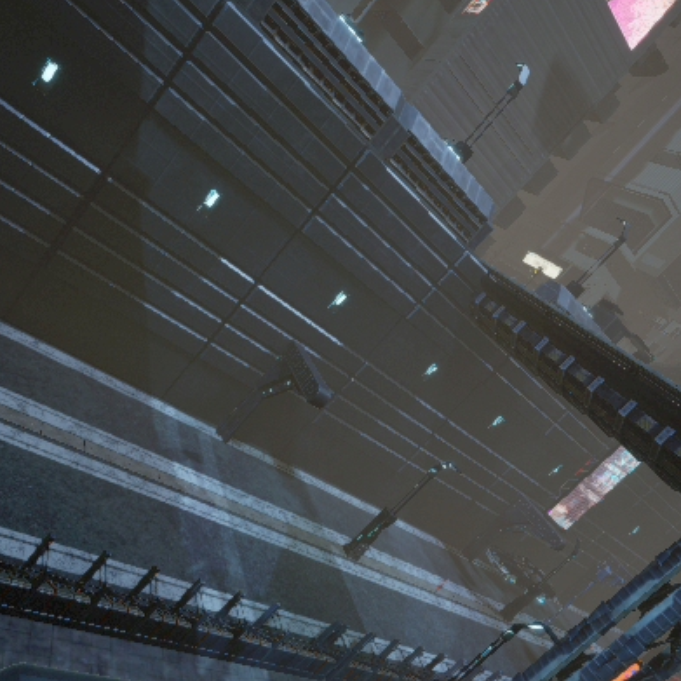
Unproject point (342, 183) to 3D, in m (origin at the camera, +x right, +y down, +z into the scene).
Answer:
(0.03, -5.29, 19.56)

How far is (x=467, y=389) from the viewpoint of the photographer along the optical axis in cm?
2649

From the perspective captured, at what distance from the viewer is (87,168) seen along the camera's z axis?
16622 mm

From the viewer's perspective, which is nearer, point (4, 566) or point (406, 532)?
point (4, 566)

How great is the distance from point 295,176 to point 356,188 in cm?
225

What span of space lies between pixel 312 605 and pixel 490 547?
18.5 metres

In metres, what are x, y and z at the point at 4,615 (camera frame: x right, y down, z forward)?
(-6.28, 5.16, 9.87)

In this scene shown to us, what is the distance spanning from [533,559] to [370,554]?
1773 centimetres

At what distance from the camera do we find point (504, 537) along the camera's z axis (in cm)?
3343

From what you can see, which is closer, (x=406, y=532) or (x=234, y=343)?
(x=234, y=343)

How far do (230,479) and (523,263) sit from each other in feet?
155

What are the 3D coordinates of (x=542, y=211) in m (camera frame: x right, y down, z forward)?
(21.07, -13.22, 60.25)

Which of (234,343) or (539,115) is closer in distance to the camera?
(234,343)

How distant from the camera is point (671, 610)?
43.2 feet

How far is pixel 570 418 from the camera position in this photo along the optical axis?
29781mm

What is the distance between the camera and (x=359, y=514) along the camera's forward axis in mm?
25895

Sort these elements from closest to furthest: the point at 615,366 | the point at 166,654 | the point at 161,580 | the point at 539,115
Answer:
the point at 166,654 < the point at 161,580 < the point at 615,366 < the point at 539,115

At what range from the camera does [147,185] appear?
1759cm

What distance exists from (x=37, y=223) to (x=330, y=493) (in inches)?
638

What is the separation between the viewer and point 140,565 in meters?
13.3

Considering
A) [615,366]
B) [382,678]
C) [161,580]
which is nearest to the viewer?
[161,580]

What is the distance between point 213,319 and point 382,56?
2011 centimetres

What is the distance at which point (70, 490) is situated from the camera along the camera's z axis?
45.1 ft
